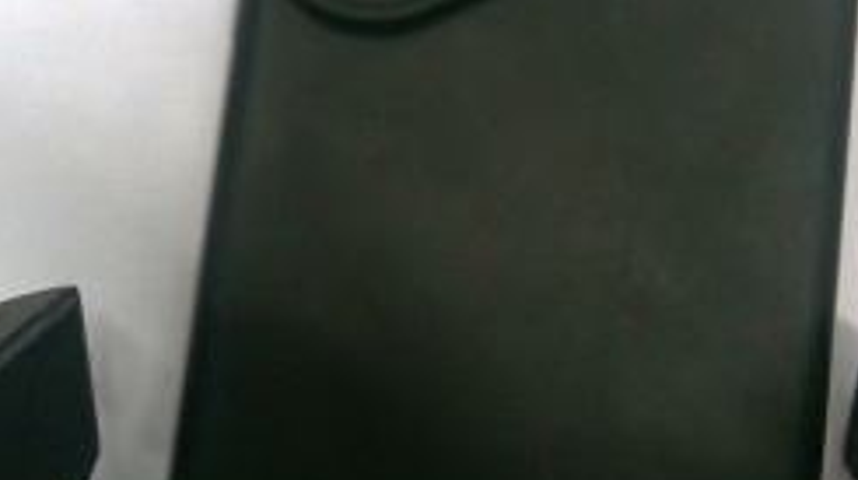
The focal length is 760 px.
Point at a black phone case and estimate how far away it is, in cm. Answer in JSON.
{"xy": [534, 292], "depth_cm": 8.6}
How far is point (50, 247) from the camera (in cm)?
10.5
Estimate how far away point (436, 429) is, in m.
0.086
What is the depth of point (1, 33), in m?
0.108
